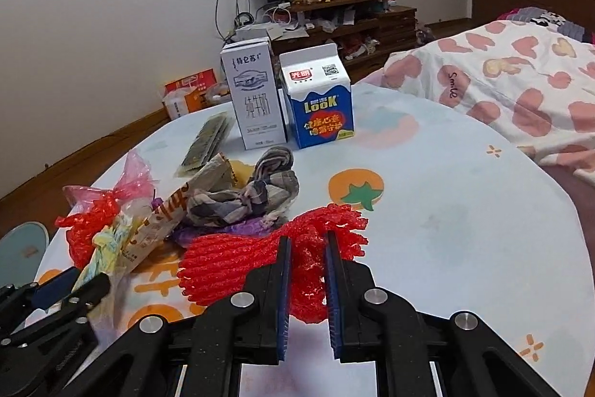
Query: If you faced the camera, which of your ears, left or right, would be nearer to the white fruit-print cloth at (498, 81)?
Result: left
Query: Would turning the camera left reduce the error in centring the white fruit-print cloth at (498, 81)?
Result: no
